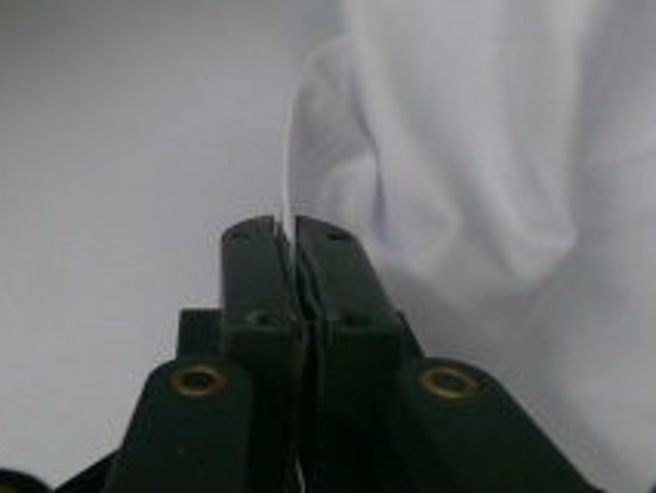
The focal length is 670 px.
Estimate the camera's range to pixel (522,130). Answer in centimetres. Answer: 16.2
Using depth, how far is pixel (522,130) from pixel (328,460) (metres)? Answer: 0.108
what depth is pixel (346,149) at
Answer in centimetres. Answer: 16.3
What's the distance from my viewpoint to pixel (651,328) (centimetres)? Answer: 14.5
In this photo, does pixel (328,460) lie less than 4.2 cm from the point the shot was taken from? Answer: no
